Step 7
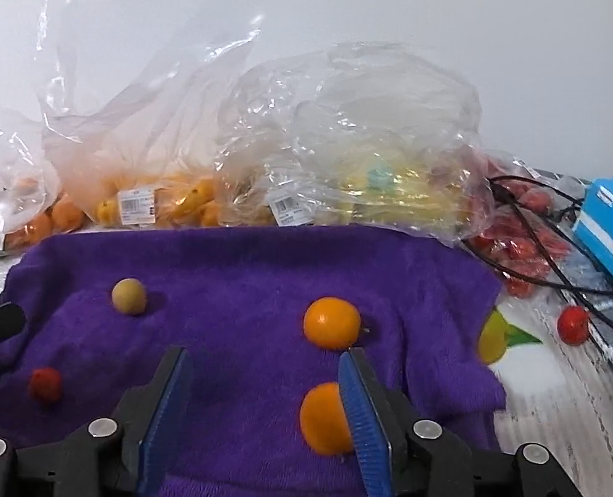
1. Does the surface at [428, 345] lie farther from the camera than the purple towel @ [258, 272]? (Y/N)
N
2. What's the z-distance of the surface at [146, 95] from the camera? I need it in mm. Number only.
194
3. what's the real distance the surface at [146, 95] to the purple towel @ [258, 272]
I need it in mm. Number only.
157
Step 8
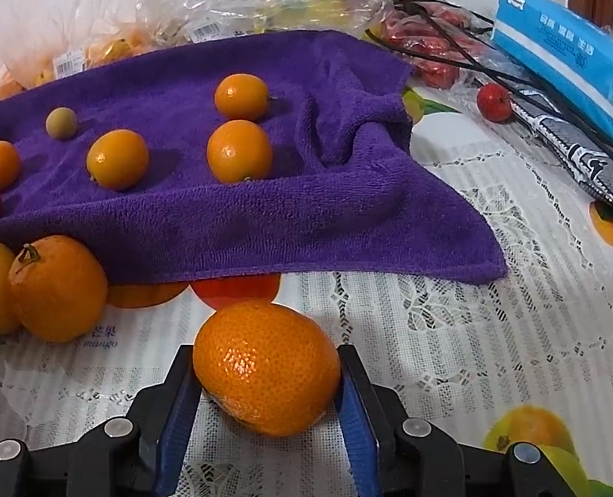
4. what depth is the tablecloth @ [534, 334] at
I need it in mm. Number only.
128
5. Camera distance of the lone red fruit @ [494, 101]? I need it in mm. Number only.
226
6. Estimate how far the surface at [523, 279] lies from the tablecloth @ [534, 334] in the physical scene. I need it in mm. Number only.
26
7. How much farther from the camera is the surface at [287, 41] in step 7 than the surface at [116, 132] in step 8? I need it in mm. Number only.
199
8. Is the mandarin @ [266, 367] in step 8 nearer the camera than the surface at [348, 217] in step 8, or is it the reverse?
mandarin @ [266, 367] in step 8
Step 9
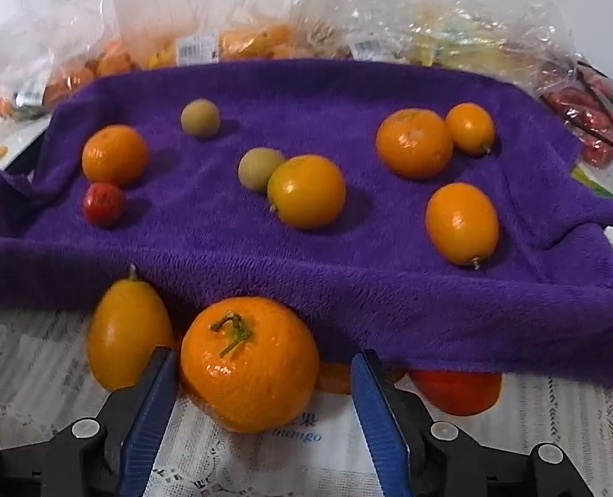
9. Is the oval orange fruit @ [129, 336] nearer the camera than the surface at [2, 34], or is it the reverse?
oval orange fruit @ [129, 336]
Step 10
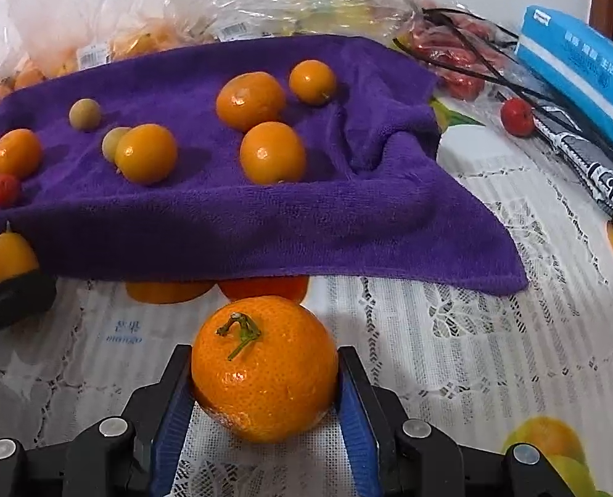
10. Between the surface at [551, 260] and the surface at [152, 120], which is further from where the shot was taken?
surface at [152, 120]
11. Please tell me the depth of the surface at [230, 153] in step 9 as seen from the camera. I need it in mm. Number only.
228
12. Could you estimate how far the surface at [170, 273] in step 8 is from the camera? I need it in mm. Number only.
151
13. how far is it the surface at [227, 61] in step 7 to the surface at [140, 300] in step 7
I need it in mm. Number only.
186
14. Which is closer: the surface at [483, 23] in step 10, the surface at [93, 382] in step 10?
surface at [93, 382] in step 10
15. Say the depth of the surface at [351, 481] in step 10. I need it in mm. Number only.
101
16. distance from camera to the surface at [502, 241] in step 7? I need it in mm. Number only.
273
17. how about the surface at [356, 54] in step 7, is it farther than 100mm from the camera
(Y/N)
Y
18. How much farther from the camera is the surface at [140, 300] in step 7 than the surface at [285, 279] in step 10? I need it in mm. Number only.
101
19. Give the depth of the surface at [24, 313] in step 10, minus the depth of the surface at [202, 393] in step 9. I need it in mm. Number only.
22
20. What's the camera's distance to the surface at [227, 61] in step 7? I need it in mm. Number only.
244
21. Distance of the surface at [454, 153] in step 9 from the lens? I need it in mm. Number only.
220
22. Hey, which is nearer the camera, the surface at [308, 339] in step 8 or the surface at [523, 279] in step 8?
surface at [308, 339] in step 8
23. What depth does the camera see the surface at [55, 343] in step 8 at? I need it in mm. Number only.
134
